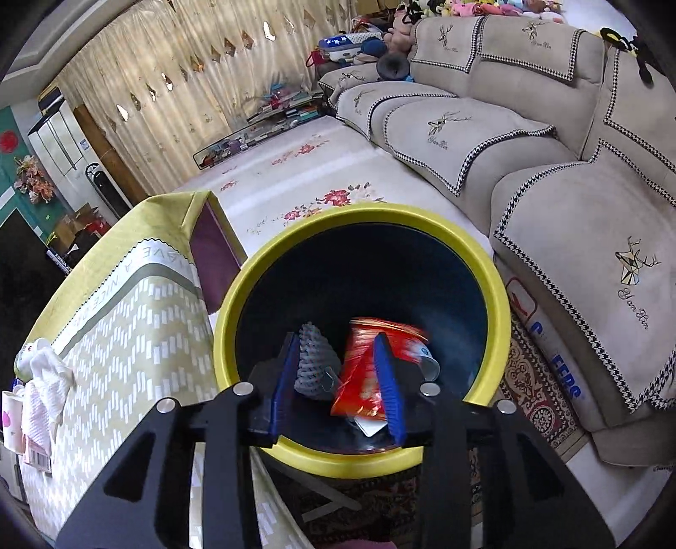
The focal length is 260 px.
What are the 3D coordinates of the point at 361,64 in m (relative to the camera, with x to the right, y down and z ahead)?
(0.189, -1.570, 1.447)

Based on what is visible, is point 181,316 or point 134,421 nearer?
point 134,421

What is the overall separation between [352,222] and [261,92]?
263.7cm

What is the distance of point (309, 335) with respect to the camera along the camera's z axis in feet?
0.982

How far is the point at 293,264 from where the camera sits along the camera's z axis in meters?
0.264

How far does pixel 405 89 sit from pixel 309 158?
0.718m

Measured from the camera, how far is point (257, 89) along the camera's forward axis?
201.3 cm

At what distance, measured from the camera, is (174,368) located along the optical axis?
0.156 m

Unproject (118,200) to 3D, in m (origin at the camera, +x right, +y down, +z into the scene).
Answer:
(-1.949, -0.680, 1.647)

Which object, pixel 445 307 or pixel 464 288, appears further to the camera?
pixel 445 307

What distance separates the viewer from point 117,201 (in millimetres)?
1646

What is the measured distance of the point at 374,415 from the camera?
24.4cm

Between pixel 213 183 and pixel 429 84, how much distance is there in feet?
5.517

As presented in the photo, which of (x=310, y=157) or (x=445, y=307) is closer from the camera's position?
(x=445, y=307)

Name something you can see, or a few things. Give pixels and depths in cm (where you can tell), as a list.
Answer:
- pale strip (429, 361): 30.0 cm
- yellow-rimmed trash bin (499, 296): 15.6 cm
- red wrapper (363, 372)
- beige sofa (549, 169)

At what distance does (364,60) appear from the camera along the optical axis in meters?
1.422

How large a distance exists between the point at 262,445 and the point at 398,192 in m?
1.077

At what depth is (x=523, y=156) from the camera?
57.8cm
